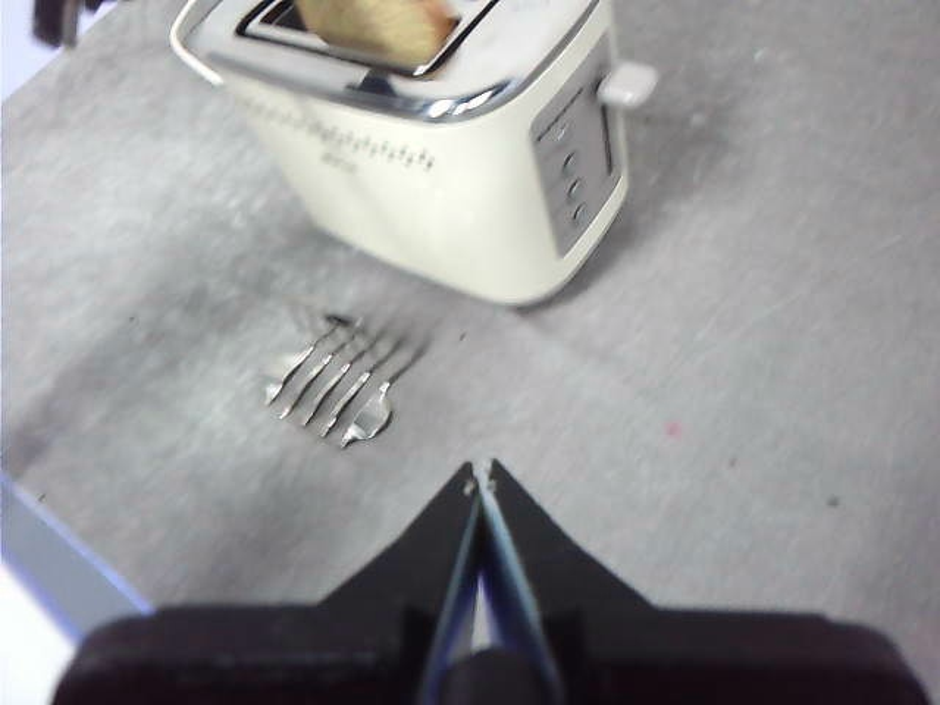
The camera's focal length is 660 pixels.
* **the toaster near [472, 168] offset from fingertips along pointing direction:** 0.253 meters
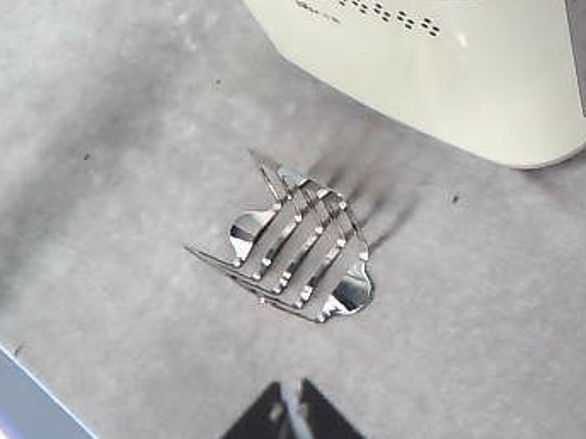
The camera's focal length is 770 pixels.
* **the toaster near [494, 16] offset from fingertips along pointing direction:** 0.225 meters
